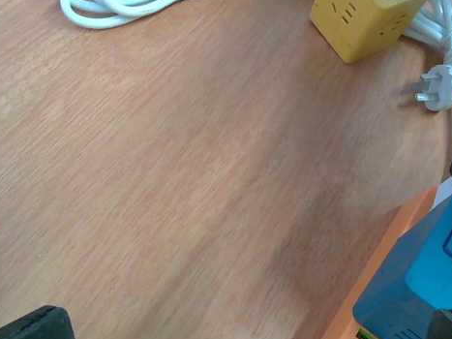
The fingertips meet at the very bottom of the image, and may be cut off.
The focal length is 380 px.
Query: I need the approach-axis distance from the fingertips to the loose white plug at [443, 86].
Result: In the pointing direction, the distance still to close between the jaws and the loose white plug at [443, 86] is 22.3 cm.
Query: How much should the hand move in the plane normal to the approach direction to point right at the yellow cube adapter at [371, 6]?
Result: The in-plane displacement from the gripper axis to the yellow cube adapter at [371, 6] amounts to 8.4 cm to the right and 7.6 cm up.
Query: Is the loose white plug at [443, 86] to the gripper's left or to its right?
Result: To bring the tool in line with the loose white plug at [443, 86], nudge it right.
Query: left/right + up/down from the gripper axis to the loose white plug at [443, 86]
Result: The in-plane displacement from the gripper axis to the loose white plug at [443, 86] amounts to 14.5 cm to the right and 2.2 cm up.
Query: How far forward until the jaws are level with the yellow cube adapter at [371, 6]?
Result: Measured along the approach axis, the fingertips are short of the yellow cube adapter at [371, 6] by 22.9 cm.
